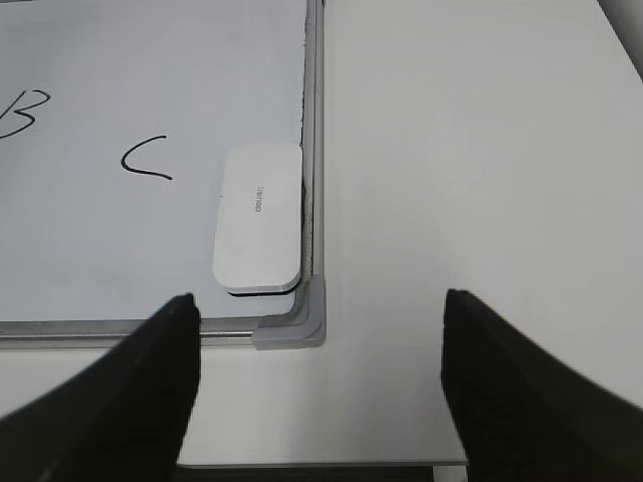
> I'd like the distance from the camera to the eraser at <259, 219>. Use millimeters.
359 mm
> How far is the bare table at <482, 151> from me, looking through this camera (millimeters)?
439 mm
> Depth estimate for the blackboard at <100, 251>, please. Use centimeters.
39.1 cm
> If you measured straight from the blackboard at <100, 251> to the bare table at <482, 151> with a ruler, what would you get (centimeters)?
33.2 cm
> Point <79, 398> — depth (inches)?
3.0 in
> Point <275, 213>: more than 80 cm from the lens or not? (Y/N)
N
